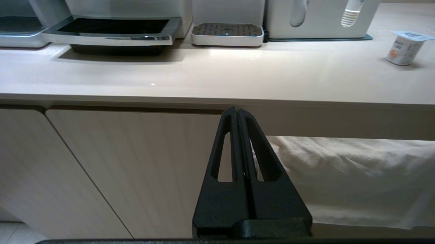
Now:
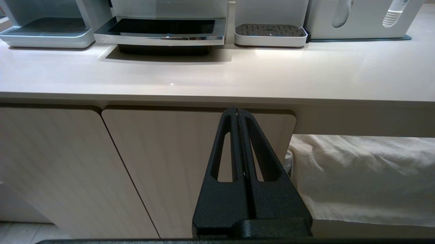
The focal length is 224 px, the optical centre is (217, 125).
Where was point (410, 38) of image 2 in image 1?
[371, 38]
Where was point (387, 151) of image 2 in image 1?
[354, 152]
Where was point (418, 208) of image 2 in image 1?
[385, 209]
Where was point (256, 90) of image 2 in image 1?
[197, 91]
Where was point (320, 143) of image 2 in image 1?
[287, 143]
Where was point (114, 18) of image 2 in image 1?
[70, 17]
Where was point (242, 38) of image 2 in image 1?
[198, 37]
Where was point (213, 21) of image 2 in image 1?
[168, 20]
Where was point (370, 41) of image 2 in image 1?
[331, 41]
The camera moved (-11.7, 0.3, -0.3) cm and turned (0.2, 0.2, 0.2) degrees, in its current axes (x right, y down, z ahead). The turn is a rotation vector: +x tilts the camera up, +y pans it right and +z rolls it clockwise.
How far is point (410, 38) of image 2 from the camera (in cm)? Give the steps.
In image 1: (371, 38)
Lens distortion: small
Corrected for the turn = (371, 38) rotated by (-0.2, -0.2, -0.2) degrees = (369, 39)
Shift in x = 369 − 410 = -41 px
Pixels from centre = 369 − 217 = 152 px
Depth = (focal length × move right − pixels from centre × move ahead) / shift = (224 × (-11.7) − 152 × (-0.3)) / (-41) = (-2620.8 − (-45.6)) / (-41) = -2575.2 / (-41) = 62.8 cm
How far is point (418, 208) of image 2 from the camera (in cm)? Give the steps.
In image 1: (385, 209)
Lens distortion: small
Corrected for the turn = (385, 209) rotated by (-0.2, -0.2, -0.2) degrees = (384, 209)
Shift in x = 384 − 418 = -34 px
Pixels from centre = 384 − 217 = 167 px
Depth = (focal length × move right − pixels from centre × move ahead) / shift = (224 × (-11.7) − 167 × (-0.3)) / (-34) = (-2620.8 − (-50.1)) / (-34) = -2570.7 / (-34) = 75.6 cm
